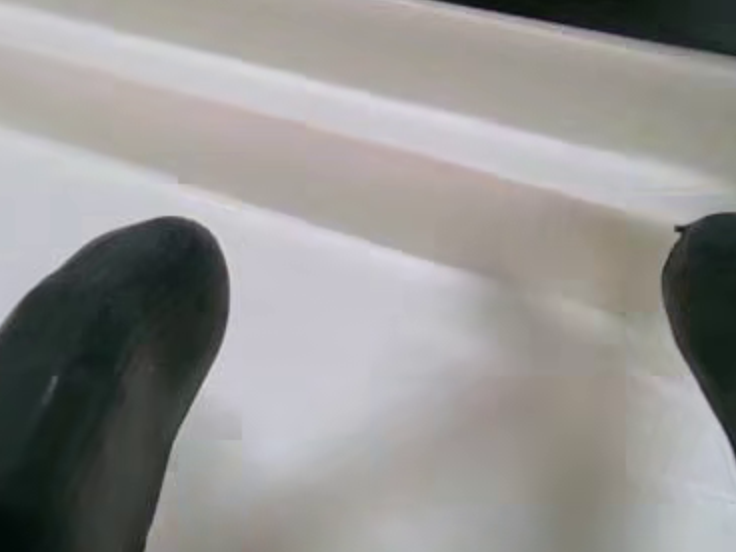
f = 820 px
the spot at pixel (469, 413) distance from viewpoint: 15 cm
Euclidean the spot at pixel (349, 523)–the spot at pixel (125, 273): 7 cm
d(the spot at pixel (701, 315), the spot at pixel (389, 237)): 8 cm
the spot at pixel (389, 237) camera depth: 17 cm
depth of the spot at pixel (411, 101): 18 cm
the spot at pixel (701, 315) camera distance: 9 cm
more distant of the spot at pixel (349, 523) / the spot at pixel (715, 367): the spot at pixel (349, 523)
